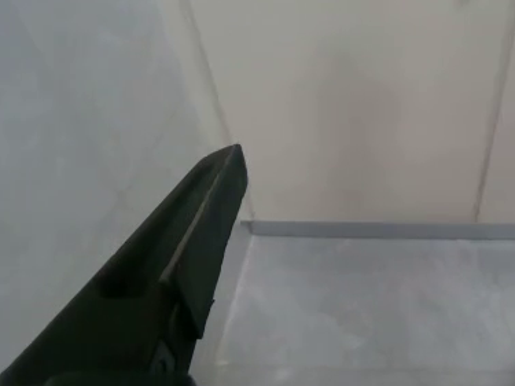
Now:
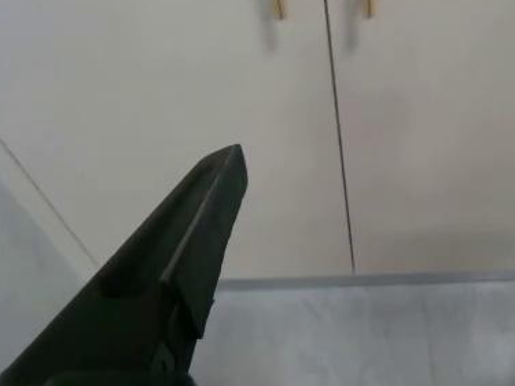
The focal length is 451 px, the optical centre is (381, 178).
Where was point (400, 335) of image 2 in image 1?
[508, 284]
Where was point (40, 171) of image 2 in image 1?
[235, 112]
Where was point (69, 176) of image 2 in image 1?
[256, 118]
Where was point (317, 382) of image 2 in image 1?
[438, 321]
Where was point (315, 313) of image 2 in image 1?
[429, 263]
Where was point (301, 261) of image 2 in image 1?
[432, 209]
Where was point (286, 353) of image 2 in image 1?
[407, 295]
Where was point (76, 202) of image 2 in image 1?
[254, 143]
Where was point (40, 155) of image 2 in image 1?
[240, 97]
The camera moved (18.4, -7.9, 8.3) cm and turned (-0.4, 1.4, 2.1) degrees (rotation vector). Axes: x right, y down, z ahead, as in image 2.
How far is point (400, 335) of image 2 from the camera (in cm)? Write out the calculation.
In image 1: (508, 284)
Lens distortion: small
Without the rotation = (508, 284) rotated by (0.4, -1.4, -2.1) degrees = (500, 276)
Parallax in x = 500 - 400 = 100 px
Pixels from centre = 500 - 381 = 119 px
Depth = (focal length * move right - pixels from centre * move ahead) / parallax = (451 * 18.4 - 119 * 8.3) / 100 = (8298.4 - 987.7) / 100 = 7310.7 / 100 = 73.1 cm
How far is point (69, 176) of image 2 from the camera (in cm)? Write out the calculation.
In image 1: (256, 118)
Lens distortion: small
Without the rotation = (256, 118) rotated by (0.4, -1.4, -2.1) degrees = (242, 119)
Parallax in x = 242 - 69 = 173 px
Pixels from centre = 242 - 381 = -139 px
Depth = (focal length * move right - pixels from centre * move ahead) / parallax = (451 * 18.4 - (-139) * 8.3) / 173 = (8298.4 - (-1153.7)) / 173 = 9452.1 / 173 = 54.6 cm
